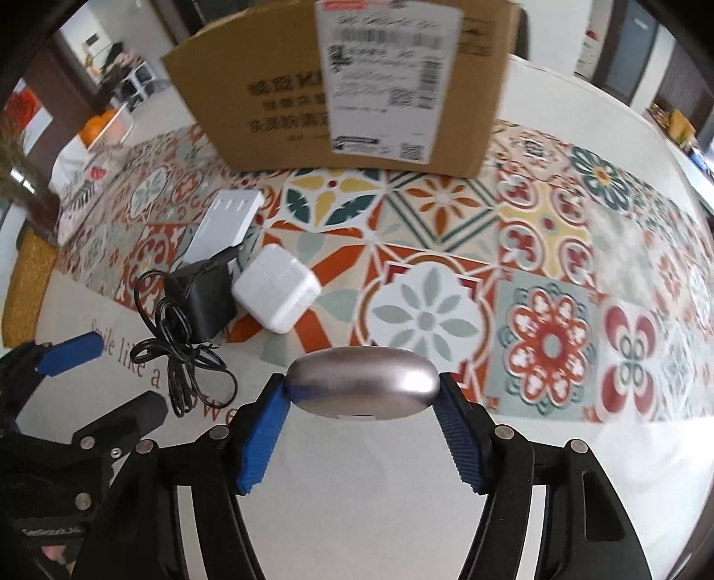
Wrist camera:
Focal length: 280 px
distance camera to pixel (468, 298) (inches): 6.8
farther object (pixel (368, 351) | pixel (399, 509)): pixel (399, 509)
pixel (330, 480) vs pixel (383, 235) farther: pixel (383, 235)
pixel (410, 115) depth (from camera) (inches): 5.9
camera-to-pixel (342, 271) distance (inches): 7.5
